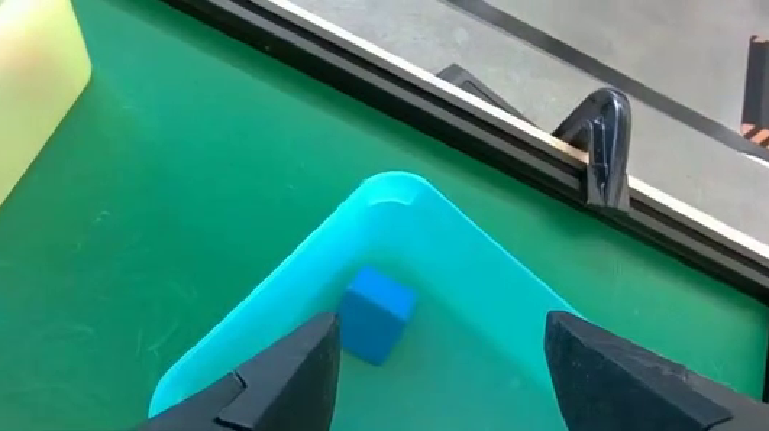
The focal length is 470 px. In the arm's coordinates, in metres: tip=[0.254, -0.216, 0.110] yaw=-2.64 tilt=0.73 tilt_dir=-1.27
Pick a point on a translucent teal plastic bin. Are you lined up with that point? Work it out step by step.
Translucent teal plastic bin: pixel (455, 391)
Where the gripper would land if lowered vertically: (389, 383)
Error right in the image ≈ 0.032 m
Error up in the image ≈ -0.003 m
Image right, in the arm's axes = (cos(yaw), sin(yaw)) = (cos(-2.64), sin(-2.64)) = (-0.877, -0.481)
Image up, in the arm's axes = (-sin(yaw), cos(yaw)) = (0.481, -0.877)
Move = error right · image right + error up · image up = 0.032 · (-0.877, -0.481) + (-0.003) · (0.481, -0.877) = (-0.030, -0.013) m
New position = tip + move = (0.254, -0.216) + (-0.030, -0.013) = (0.224, -0.229) m
Distance to move = √((-0.030)² + (-0.013)²) = 0.033 m
Lined up (within 0.02 m)? 0.033 ≥ 0.02, so no
